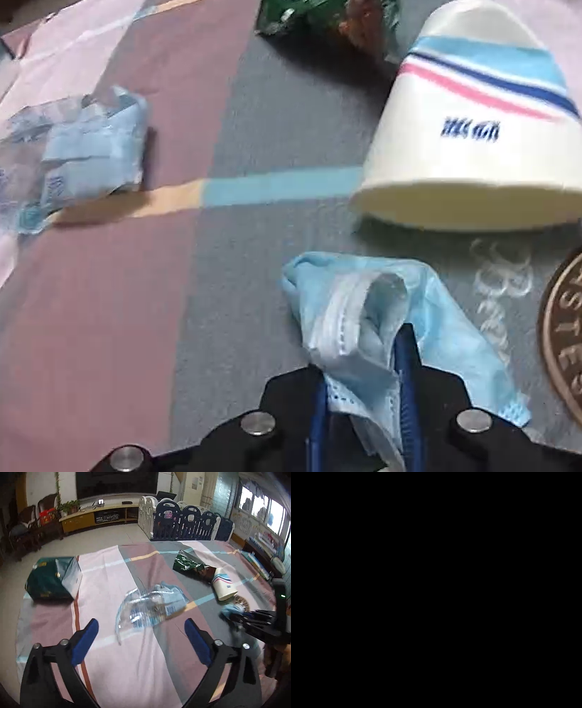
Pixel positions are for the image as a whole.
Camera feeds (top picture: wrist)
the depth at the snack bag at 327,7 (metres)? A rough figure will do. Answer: 0.19 m
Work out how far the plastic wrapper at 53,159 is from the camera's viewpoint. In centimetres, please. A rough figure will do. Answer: 19 cm
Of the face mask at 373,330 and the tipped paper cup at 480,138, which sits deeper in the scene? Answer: the tipped paper cup
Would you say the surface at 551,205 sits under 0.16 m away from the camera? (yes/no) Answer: yes
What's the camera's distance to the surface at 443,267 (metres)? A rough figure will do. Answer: 0.15 m
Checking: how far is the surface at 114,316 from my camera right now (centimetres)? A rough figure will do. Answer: 17 cm
